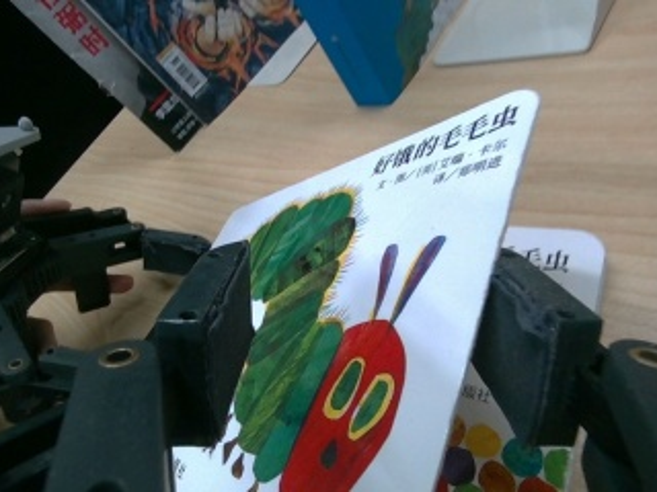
From this vantage point, how far off is the spot at (374, 105)? Round it. Say it as you would aloud. Twenty-seven centimetres
What is the distance between the spot at (395, 255) and the spot at (374, 105), measured point to point? Round it. Say it as you would aloud. Nineteen centimetres
Which is the far one, the spot at (146, 162) or the spot at (395, 255)? The spot at (146, 162)
Compute the norm of the vector from the spot at (148, 144) to the spot at (467, 91). Round it. Say it as you would aloud. Thirty-one centimetres
Depth check: which is nearer the camera, the spot at (216, 23) or the spot at (467, 91)? The spot at (467, 91)
is the spot at (148, 144) further away than 90 centimetres from cam No
Can you tell how far the spot at (345, 132) is from the camera? Round it. Say it as you would aloud. Twenty-seven centimetres
